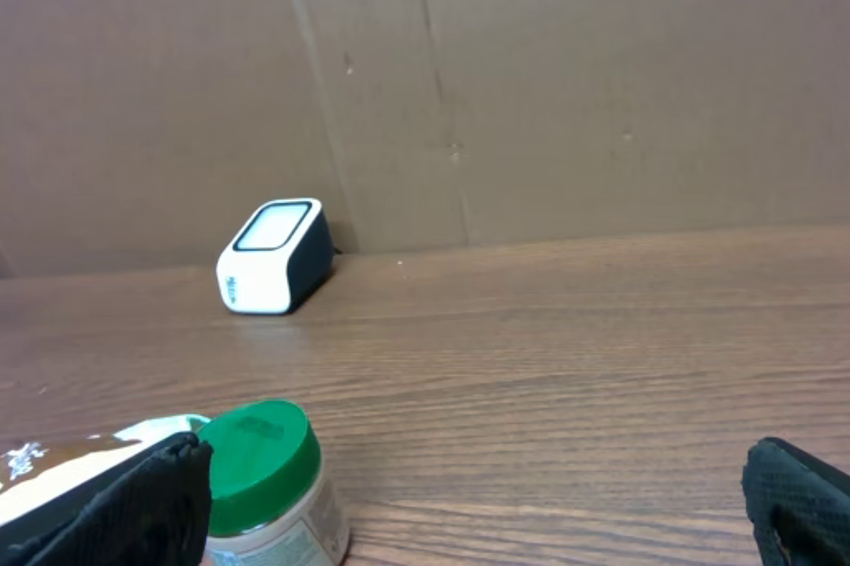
Does reaching the jar mean moving the hand left or right?
Left.
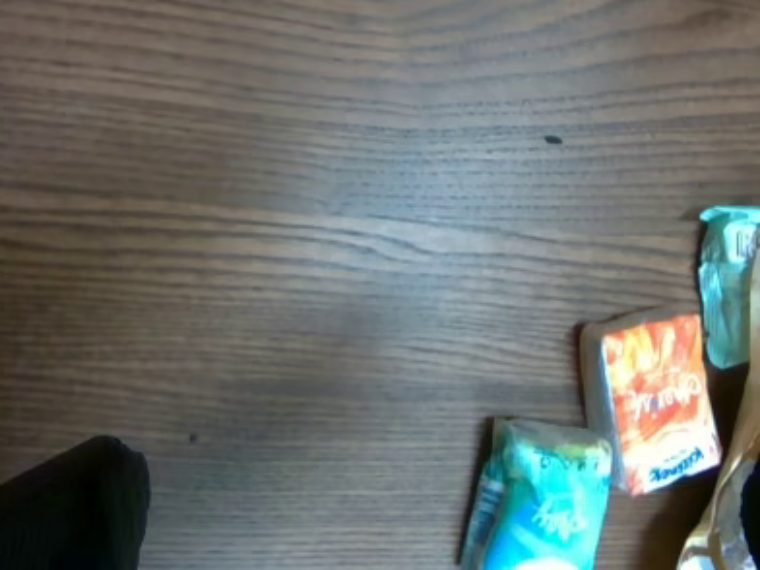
Does reaching the teal packet located at column 543, row 485 mean moving the hand left or right?
Right.
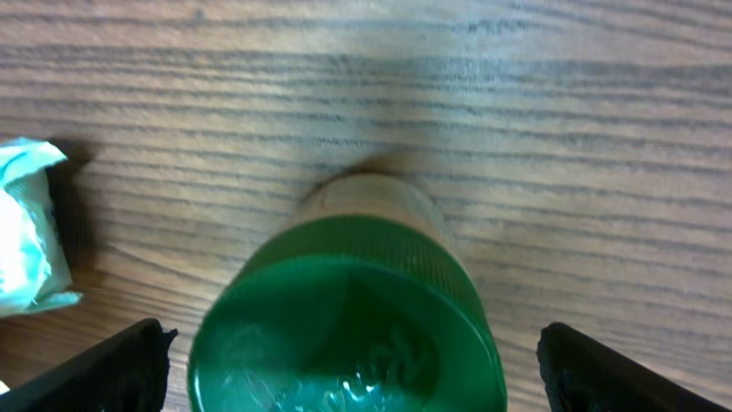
Does reaching the teal packet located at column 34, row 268 mean moving the hand left or right?
Left.
